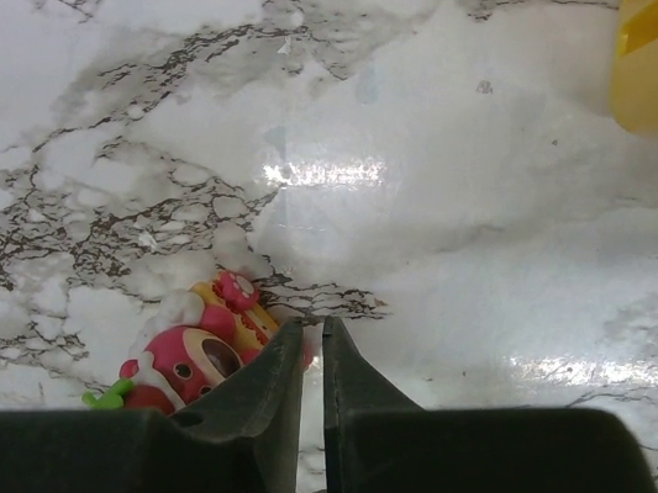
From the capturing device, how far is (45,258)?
0.635 ft

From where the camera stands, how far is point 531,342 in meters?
0.161

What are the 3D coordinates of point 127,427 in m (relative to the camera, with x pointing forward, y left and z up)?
(0.035, 0.015, -0.013)

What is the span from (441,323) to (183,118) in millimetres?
116

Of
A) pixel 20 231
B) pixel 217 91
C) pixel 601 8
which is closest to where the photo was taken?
pixel 601 8

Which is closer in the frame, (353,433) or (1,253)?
(353,433)

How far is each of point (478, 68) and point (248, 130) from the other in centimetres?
7.8

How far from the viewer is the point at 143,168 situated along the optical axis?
0.179 meters

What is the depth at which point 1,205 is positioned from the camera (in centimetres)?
19.4

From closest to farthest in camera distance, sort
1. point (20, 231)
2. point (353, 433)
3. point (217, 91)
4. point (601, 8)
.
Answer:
point (353, 433)
point (601, 8)
point (217, 91)
point (20, 231)

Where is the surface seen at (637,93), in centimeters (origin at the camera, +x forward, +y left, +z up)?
(11.7, -7.5, 3.7)

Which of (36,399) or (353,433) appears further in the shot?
(36,399)

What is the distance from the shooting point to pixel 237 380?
0.094m

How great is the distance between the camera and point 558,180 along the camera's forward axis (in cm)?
15.2

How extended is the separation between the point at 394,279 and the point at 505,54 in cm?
7.9

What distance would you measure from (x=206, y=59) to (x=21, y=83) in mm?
75

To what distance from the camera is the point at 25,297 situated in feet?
0.651

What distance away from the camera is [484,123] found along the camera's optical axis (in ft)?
0.505

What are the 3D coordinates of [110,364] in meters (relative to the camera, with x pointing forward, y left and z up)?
(0.195, 0.089, -0.048)

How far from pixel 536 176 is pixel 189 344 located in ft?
0.388

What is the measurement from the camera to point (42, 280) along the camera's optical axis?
0.195 meters

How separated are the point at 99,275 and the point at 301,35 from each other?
0.388ft

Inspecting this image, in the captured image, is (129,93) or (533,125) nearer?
(533,125)
